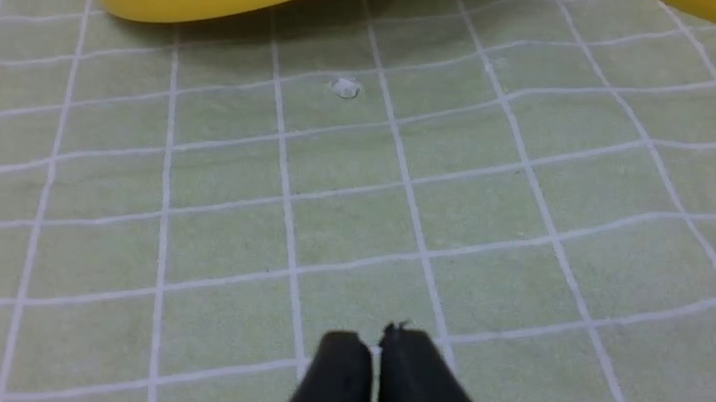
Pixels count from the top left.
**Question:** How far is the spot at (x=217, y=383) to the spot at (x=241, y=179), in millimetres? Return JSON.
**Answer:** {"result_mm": 97}

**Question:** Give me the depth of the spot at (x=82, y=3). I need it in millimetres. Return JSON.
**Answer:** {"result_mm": 465}

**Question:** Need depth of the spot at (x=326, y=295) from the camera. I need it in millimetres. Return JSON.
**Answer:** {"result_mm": 308}

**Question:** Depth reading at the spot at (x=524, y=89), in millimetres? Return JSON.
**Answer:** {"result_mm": 383}

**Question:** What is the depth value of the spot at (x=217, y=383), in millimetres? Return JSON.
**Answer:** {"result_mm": 285}

